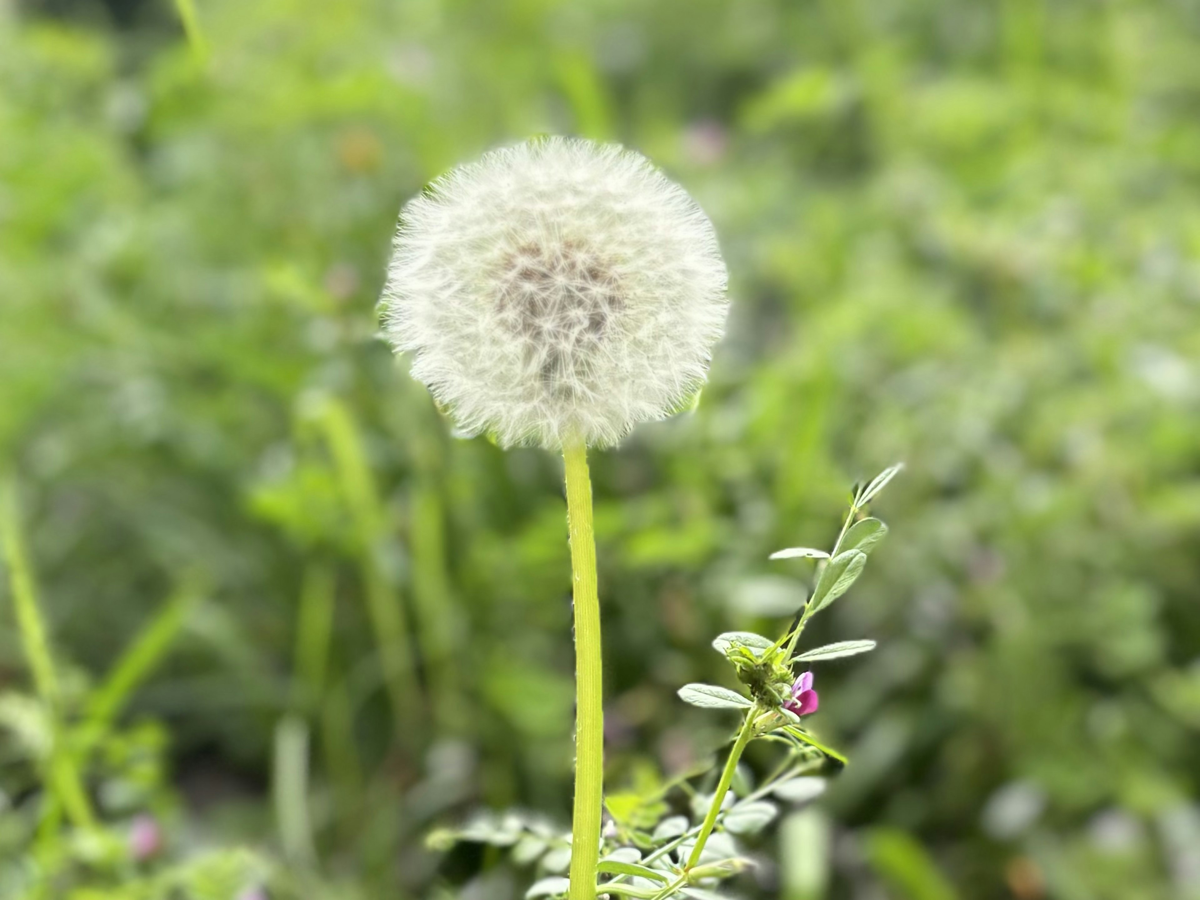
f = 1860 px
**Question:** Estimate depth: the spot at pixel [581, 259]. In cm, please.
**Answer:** Around 25.0cm.

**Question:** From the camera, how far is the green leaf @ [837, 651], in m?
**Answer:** Depth: 0.252m.

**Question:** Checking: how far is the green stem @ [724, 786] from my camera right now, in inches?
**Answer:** It's about 9.8in away.

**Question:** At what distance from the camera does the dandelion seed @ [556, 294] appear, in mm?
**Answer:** The camera is 248mm from the dandelion seed @ [556, 294].

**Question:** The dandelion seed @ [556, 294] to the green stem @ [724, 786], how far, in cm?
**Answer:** My estimate is 6.9cm.

